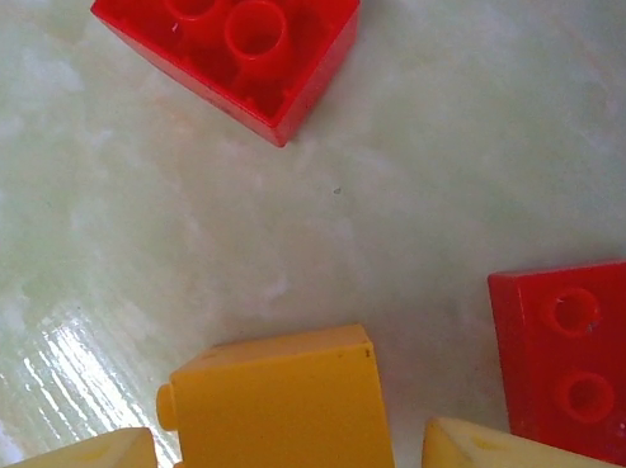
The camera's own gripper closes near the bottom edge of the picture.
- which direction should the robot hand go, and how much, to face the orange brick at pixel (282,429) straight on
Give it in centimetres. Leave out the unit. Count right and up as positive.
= -0.1, 0.5
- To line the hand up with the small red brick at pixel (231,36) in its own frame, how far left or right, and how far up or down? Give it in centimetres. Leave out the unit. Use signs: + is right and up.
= -1.2, 7.0
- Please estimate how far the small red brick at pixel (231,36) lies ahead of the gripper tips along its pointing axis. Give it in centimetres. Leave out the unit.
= 4.2
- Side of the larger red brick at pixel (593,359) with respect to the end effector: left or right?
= right
